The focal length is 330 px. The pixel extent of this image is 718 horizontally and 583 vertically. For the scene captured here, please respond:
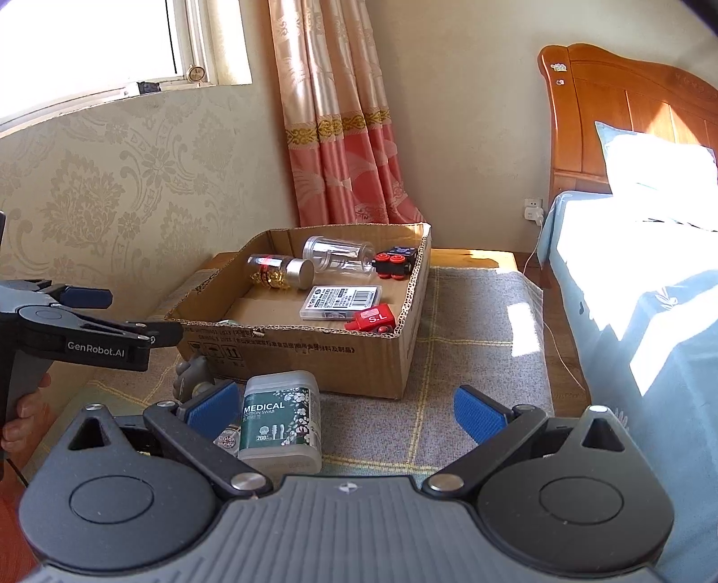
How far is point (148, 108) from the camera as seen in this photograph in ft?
1.401

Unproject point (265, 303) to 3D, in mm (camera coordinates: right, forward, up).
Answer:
(-109, 432, 5)

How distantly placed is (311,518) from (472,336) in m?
0.341

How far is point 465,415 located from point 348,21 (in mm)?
1214

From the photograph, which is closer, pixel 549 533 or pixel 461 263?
pixel 549 533

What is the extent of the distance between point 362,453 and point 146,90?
2.284ft

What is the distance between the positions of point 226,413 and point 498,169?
58.93 inches

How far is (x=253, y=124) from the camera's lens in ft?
2.458

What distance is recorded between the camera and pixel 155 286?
51.8 cm

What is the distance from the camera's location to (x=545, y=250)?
1.181 m

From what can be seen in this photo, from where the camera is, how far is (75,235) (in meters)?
0.346

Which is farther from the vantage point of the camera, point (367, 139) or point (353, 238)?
point (367, 139)

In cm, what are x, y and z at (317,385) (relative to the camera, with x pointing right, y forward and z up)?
(-2.9, 30.8, -7.3)

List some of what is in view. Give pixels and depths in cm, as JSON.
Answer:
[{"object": "white plastic cotton swab container", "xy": [280, 419], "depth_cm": 24.6}, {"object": "box", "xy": [295, 354], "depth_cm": 29.0}]

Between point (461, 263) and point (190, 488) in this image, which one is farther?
point (461, 263)

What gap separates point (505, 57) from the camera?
96.8 centimetres

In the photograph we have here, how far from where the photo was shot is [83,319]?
0.493 ft

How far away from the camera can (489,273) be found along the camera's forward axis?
0.448 m
